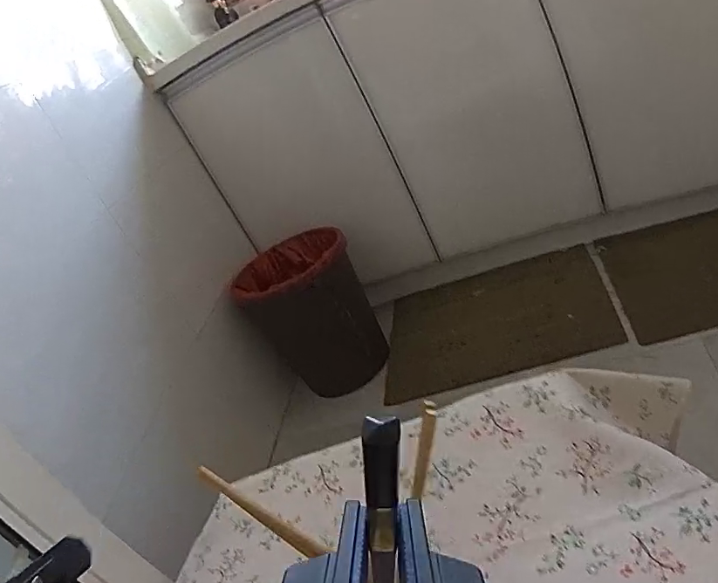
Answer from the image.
What's the camera depth reading for the spot at pixel (292, 160)?
A. 60 cm B. 117 cm
B
Using depth, how far is the spot at pixel (377, 272) from the spot at pixel (292, 160)?
A. 21 cm B. 56 cm C. 13 cm D. 35 cm
D
How far would I have to move to get from the spot at pixel (44, 266) to the spot at pixel (157, 253) in a straight line?
A. 17 cm B. 27 cm
B
Can you tell how far the spot at pixel (365, 5) is from the camera?
A. 96 cm B. 44 cm C. 465 cm D. 212 cm
A
